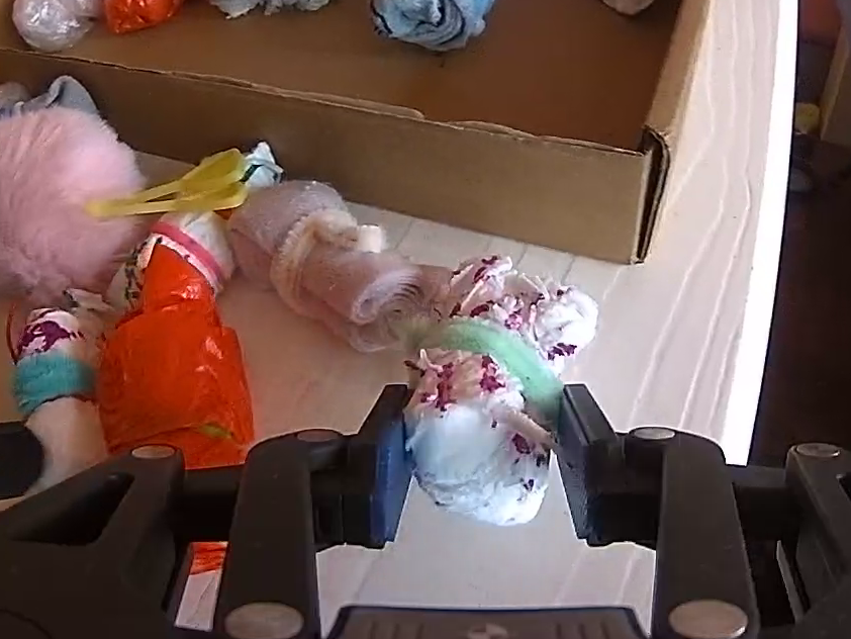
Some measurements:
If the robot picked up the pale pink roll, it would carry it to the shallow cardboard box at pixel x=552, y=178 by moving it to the right in the frame.
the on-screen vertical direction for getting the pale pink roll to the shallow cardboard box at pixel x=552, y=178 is up
